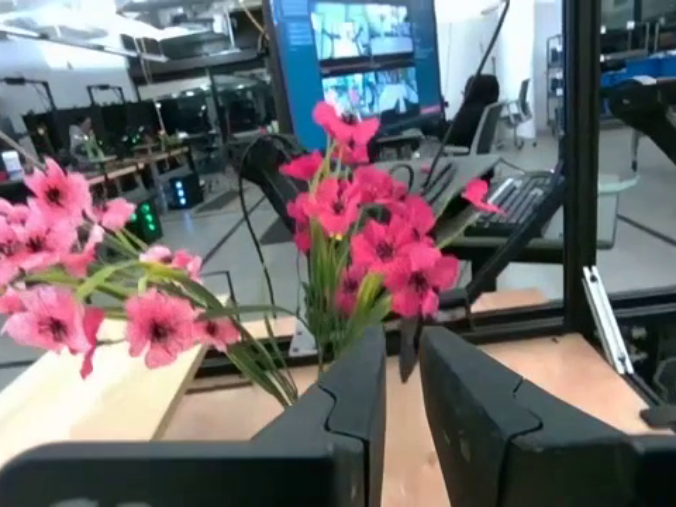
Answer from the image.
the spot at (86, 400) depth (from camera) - 17 inches.
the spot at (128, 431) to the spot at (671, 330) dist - 28 inches.
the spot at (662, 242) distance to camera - 117 inches.
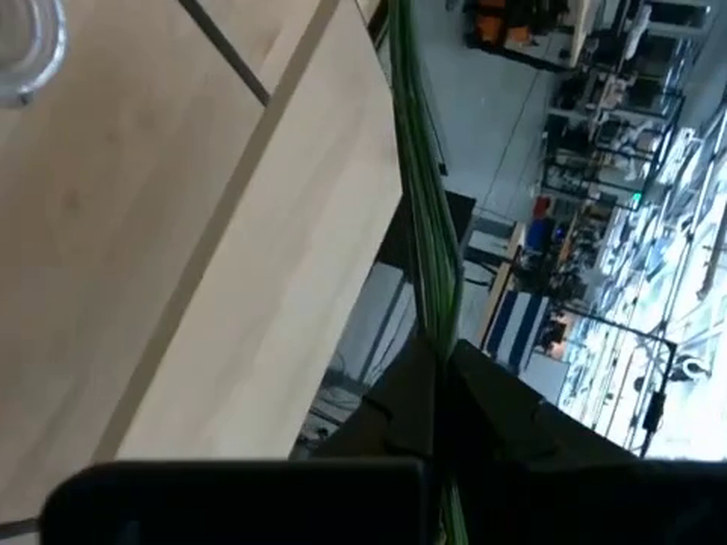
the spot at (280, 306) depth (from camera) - 13 inches.
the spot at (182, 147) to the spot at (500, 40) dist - 124 inches.
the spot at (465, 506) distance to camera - 3 inches.
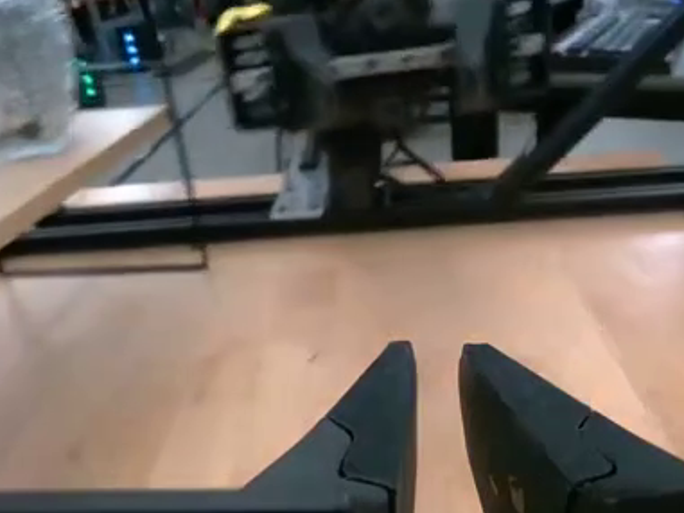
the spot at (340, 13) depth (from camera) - 12 inches.
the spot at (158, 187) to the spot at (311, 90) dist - 17 inches.
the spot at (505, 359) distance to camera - 4 inches.
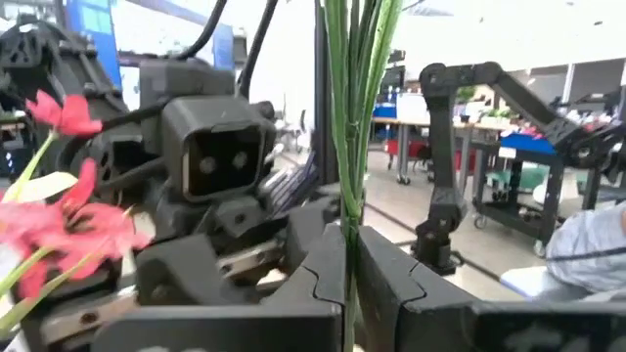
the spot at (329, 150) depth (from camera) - 19 inches.
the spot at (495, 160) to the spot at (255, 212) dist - 144 inches.
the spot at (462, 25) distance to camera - 200 inches.
